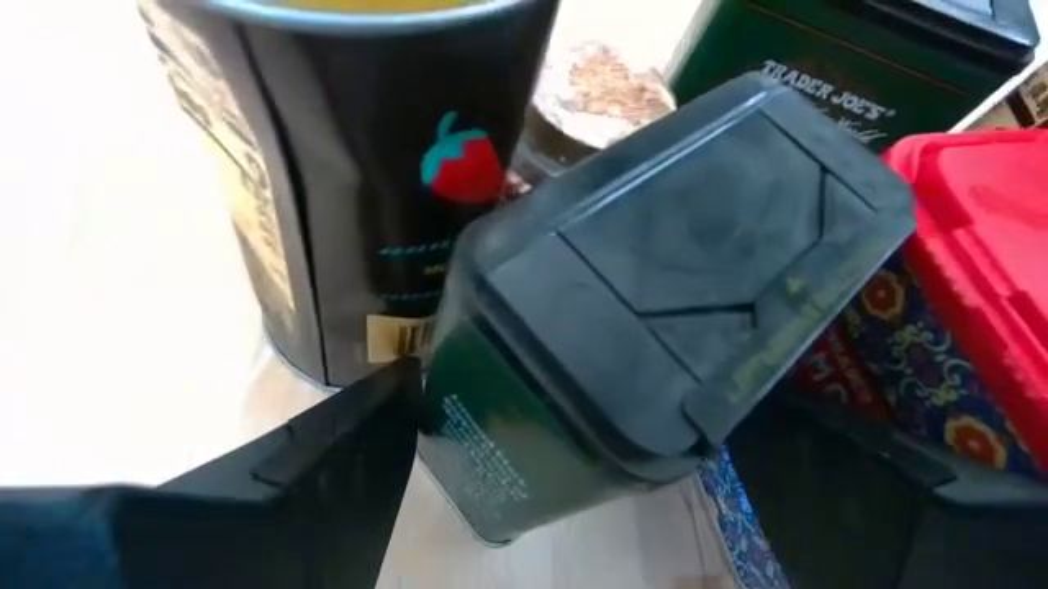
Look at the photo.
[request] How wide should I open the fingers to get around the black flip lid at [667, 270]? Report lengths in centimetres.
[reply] 3.4
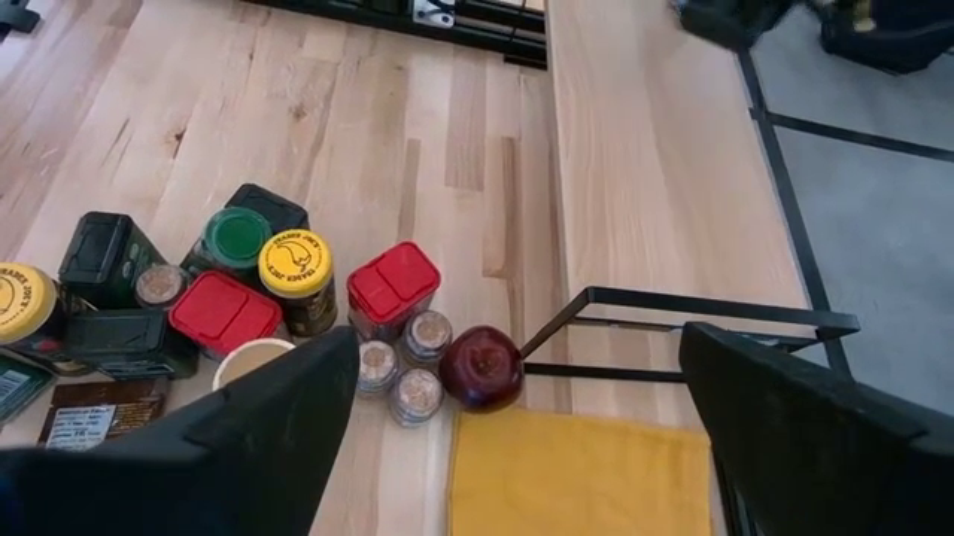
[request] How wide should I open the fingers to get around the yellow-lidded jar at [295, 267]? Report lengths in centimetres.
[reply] 4.5
